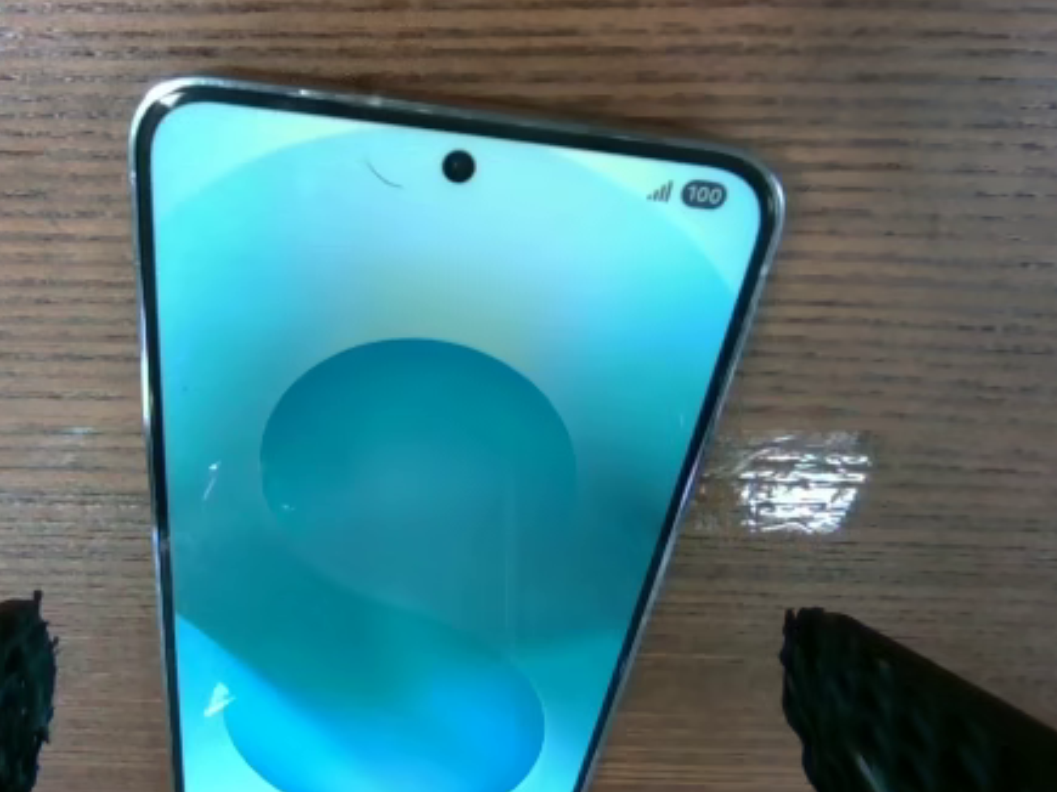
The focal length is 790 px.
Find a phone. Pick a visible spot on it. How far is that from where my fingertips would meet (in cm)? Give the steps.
Where the fingertips would meet: pixel (426, 647), depth ≈ 9.5 cm
Phone: pixel (450, 283), depth ≈ 9.2 cm
Ahead = object depth − fingertip depth = 9.2 − 9.5 = -0.3 cm
Right of the fingertips ≈ 0.3 cm
Down from the fingertips ≈ -4.4 cm
Straight-line distance = √(ahead² + right² + down²) = √((-0.3)² + 0.3² + (-4.4)²) = 4.4 cm
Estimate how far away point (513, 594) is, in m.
0.116
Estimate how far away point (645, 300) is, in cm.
9.3
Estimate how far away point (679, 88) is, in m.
0.087
